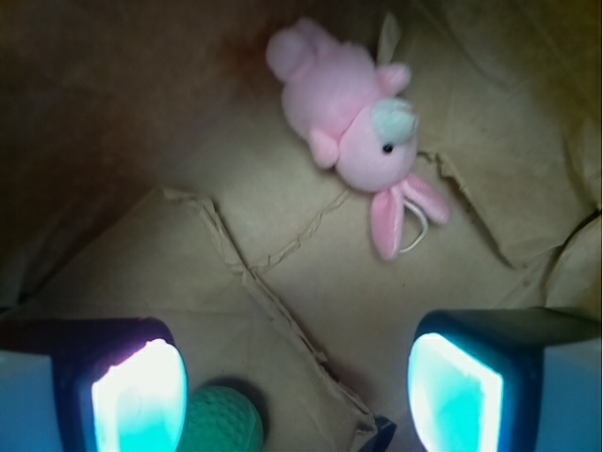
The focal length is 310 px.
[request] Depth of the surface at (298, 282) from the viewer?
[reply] 15.6 cm
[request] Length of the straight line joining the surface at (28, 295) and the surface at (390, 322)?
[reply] 17.9 cm
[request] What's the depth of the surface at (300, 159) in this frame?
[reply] 15.8 cm
